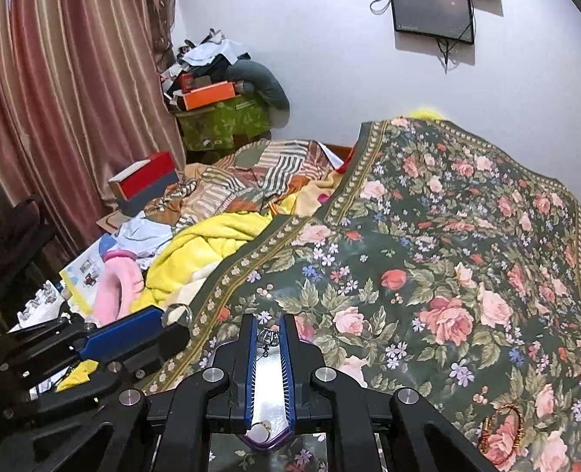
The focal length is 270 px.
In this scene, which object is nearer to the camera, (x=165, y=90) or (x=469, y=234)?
(x=469, y=234)

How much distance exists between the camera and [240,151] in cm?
117.4

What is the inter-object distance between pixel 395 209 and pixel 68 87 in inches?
68.54

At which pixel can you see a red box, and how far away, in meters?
(143, 181), 0.975 meters

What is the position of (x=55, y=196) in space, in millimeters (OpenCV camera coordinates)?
(-1315, -266, 1072)

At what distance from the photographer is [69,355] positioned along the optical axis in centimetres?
10.0

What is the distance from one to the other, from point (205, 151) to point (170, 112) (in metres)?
0.36

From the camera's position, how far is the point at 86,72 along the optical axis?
102.9cm

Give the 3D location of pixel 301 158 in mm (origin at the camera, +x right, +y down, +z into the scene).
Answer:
(44, -297, 996)

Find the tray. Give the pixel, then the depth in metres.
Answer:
(267,393), 0.188 metres

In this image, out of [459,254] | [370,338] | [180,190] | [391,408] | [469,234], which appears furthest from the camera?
[180,190]

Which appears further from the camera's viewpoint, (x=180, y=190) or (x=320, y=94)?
(x=320, y=94)

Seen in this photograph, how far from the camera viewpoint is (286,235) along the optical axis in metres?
0.39

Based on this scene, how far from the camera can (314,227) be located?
0.38 m

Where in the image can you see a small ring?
(260, 428)

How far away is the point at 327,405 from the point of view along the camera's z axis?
6.7 centimetres

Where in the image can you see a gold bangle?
[502, 434]

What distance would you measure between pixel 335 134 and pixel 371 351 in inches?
61.06

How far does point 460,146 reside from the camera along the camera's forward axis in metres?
0.60

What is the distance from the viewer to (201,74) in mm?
1258

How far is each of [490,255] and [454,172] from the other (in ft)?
1.05
